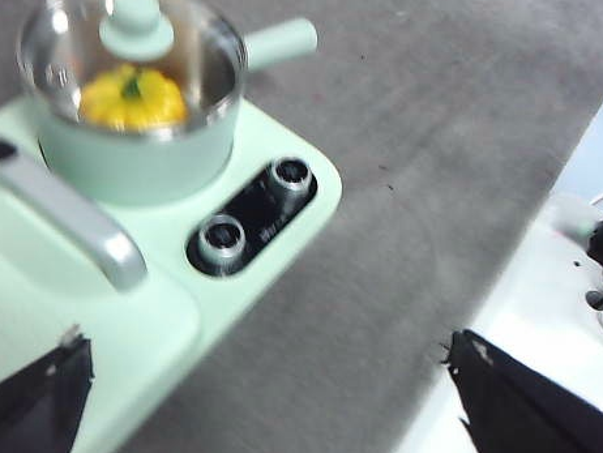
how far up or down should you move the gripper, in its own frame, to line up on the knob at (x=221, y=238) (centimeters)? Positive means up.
-10.0
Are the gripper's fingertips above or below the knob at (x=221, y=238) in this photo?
below
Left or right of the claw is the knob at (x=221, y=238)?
left
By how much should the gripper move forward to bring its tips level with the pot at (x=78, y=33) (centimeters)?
34.0
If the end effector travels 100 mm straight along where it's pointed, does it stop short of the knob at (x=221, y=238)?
yes
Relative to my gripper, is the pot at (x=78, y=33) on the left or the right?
left
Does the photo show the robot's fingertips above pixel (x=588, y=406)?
yes
